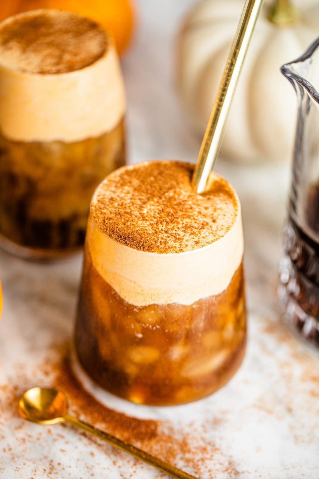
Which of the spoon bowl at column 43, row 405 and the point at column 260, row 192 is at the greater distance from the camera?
point at column 260, row 192

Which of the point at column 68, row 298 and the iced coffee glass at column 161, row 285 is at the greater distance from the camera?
point at column 68, row 298

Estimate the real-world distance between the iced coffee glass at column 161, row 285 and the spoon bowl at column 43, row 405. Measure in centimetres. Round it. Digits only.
9

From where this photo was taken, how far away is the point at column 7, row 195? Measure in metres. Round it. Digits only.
0.51

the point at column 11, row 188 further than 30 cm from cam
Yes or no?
Yes.

